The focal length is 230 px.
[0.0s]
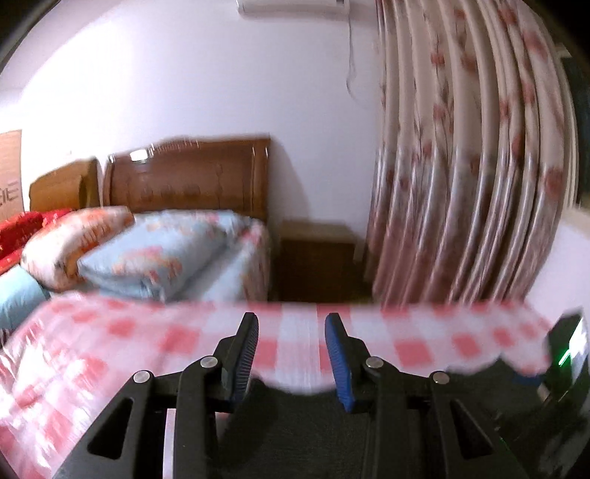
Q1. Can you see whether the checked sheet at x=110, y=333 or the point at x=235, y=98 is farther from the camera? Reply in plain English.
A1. The point at x=235, y=98 is deeper.

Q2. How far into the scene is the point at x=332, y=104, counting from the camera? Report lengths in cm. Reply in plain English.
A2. It's 142.7 centimetres away.

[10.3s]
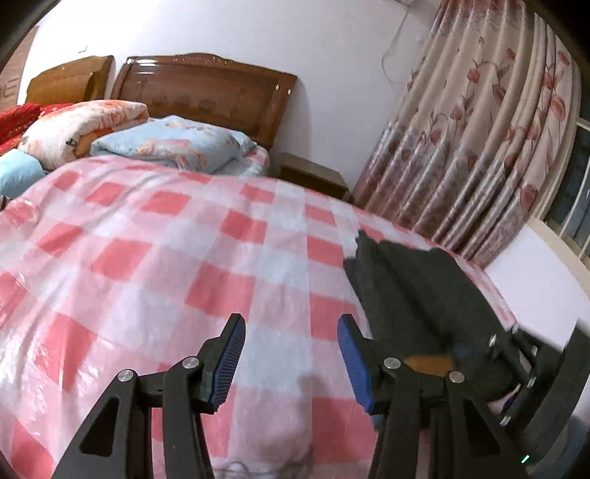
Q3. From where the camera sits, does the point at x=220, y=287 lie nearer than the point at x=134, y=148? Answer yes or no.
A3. yes

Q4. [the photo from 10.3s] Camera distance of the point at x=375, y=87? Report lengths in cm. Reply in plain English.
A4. Around 140.9 centimetres.

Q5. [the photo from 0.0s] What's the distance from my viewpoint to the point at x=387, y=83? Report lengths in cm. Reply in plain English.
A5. Close to 112.6 centimetres.

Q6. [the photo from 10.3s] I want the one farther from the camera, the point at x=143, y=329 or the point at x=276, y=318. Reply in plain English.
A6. The point at x=276, y=318 is deeper.

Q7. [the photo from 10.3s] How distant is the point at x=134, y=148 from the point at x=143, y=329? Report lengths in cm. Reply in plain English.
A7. Roughly 76.5 centimetres in a straight line.

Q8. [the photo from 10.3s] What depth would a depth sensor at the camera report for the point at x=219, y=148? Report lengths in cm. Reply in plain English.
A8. It's roughly 89.0 centimetres from the lens.

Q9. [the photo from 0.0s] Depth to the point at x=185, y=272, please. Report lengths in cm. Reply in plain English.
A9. That's 75.0 centimetres.

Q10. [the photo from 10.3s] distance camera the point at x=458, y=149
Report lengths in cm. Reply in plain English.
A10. The point at x=458, y=149 sits about 76.0 centimetres away.

